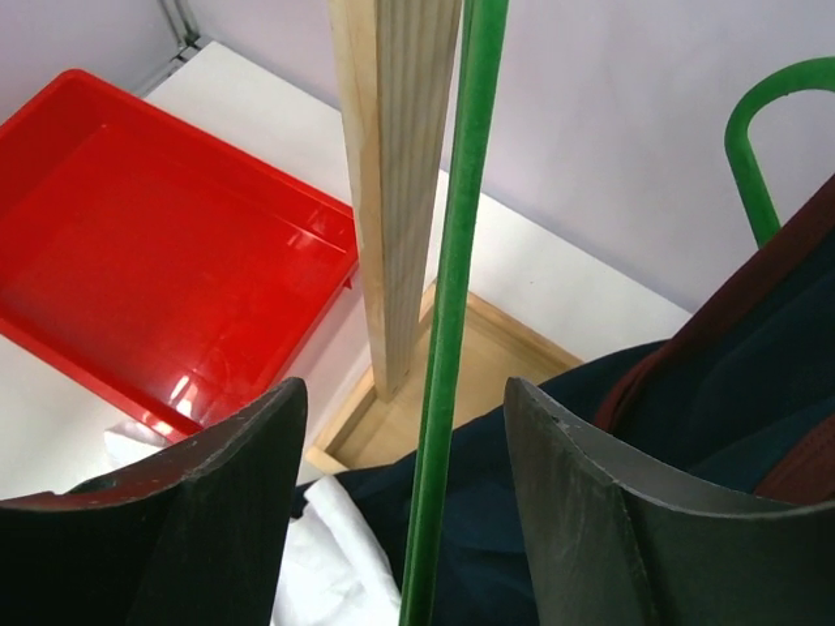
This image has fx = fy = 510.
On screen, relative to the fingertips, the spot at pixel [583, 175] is higher.
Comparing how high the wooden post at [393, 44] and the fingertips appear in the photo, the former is higher.
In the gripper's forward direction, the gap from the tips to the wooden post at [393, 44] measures 0.066 meters.
